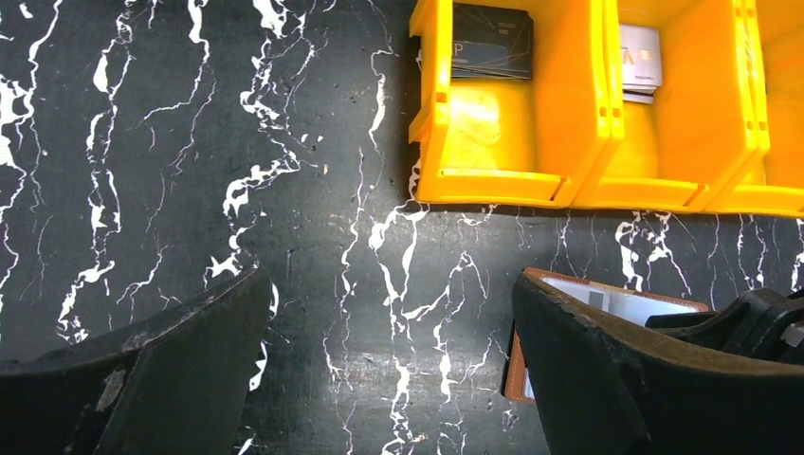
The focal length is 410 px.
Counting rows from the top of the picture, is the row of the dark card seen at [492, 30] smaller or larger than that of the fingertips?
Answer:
Smaller.
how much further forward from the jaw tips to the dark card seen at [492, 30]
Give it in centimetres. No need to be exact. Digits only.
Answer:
26
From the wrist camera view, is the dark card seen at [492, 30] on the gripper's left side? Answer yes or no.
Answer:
No.
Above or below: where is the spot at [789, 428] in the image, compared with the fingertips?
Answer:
Below.
